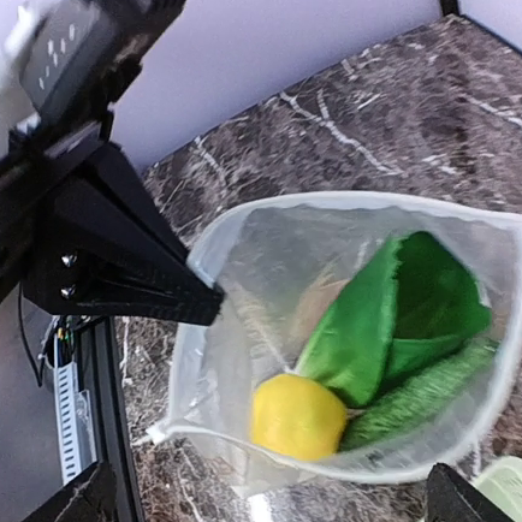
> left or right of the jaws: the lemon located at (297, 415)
Looks like right.
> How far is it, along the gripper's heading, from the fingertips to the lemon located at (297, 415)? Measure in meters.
The lemon located at (297, 415) is 0.103 m ahead.
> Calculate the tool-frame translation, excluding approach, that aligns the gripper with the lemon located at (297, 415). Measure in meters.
It's 0.015 m right and 0.074 m down in the gripper's frame.
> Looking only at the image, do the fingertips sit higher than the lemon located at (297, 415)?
No.
